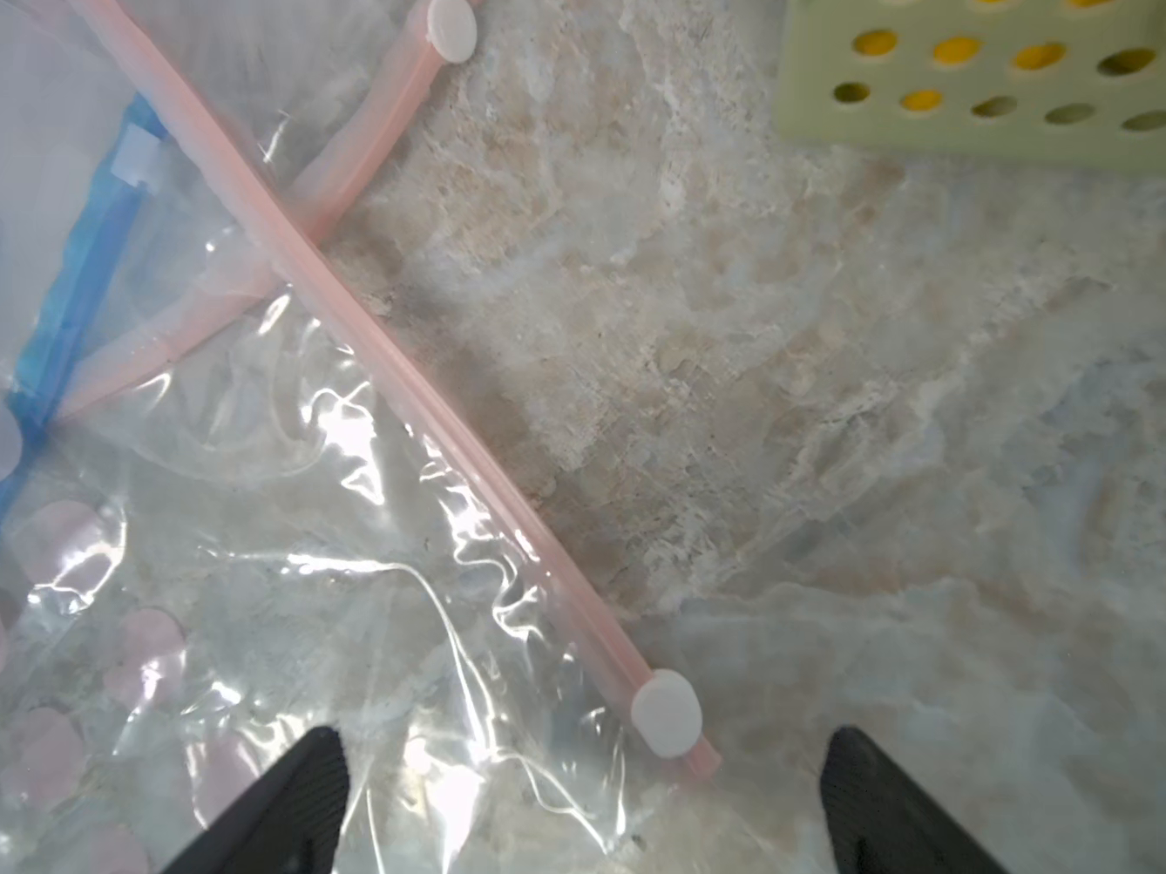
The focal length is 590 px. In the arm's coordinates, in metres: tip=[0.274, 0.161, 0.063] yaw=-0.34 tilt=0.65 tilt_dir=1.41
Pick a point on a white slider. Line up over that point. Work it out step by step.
White slider: at (667, 712)
Going straight down, the gripper lands at: (621, 684)
Error right in the picture ~ 0.012 m
Error up in the picture ~ -0.005 m
Picture right, in the arm's axes = (cos(yaw), sin(yaw)) = (cos(-0.34), sin(-0.34)) = (0.943, -0.333)
Picture up, in the arm's axes = (-sin(yaw), cos(yaw)) = (0.333, 0.943)
Move = error right * picture right + error up * picture up = 0.012 * (0.943, -0.333) + (-0.005) * (0.333, 0.943) = (0.010, -0.009) m
Target = tip + move = (0.274, 0.161) + (0.010, -0.009) = (0.284, 0.152) m
Length of the move = sqrt(0.010**2 + (-0.009)**2) = 0.013 m
Lined up before moving (within 0.02 m)? 0.013 < 0.02, so yes
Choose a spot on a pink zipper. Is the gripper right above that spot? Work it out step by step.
Pink zipper: at (423, 420)
Going straight down, the gripper lands at: (621, 684)
Error right in the picture ~ -0.047 m
Error up in the picture ~ 0.060 m
Picture right, in the arm's axes = (cos(yaw), sin(yaw)) = (cos(-0.34), sin(-0.34)) = (0.943, -0.333)
Picture up, in the arm's axes = (-sin(yaw), cos(yaw)) = (0.333, 0.943)
Move = error right * picture right + error up * picture up = -0.047 * (0.943, -0.333) + 0.060 * (0.333, 0.943) = (-0.024, 0.072) m
Target = tip + move = (0.274, 0.161) + (-0.024, 0.072) = (0.250, 0.233) m
Length of the move = sqrt((-0.024)**2 + 0.072**2) = 0.076 m
Lined up (within 0.02 m)? 0.076 >= 0.02, so no
